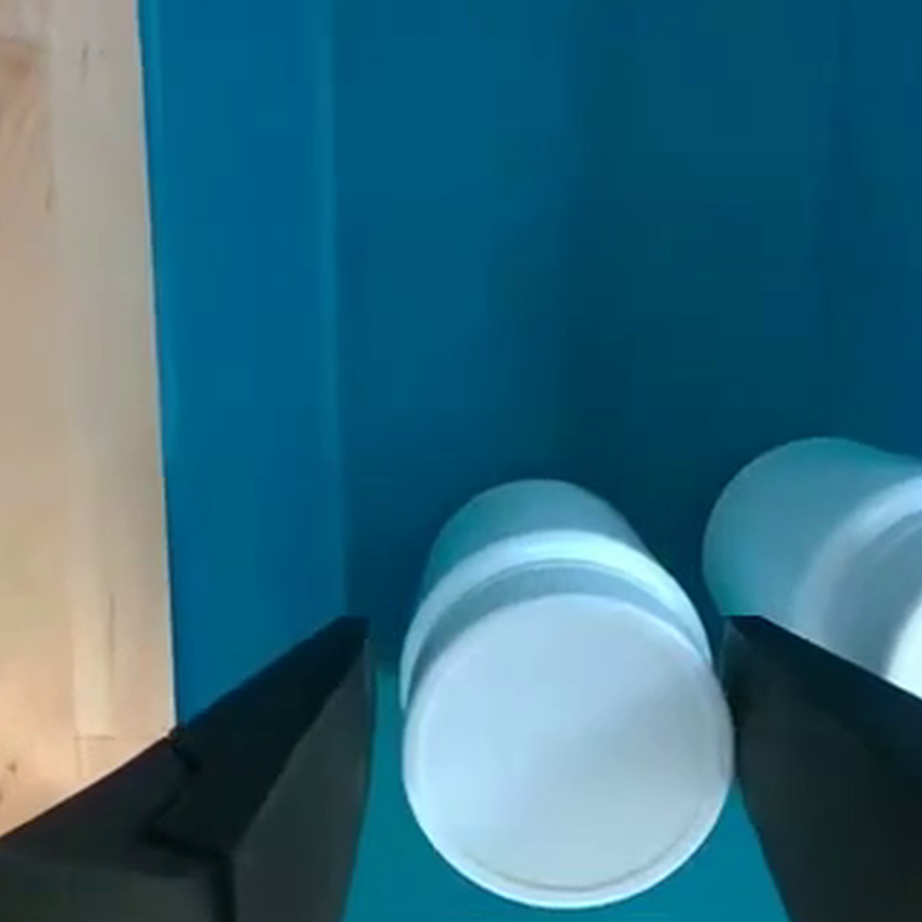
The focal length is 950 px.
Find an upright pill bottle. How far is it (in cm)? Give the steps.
Position in the image: (559, 686)
Endpoints: (398, 703), (719, 686)
Span in the image = sqrt((719 - 398)^2 + (703 - 686)^2) = 321 px
Real span: about 3.3 cm
Distance = focal length * real span / span in the image = 950 * 3.3 / 321 = 9.8 cm
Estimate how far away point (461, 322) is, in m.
0.16
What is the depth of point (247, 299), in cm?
16.1
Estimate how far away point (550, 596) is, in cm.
9.5
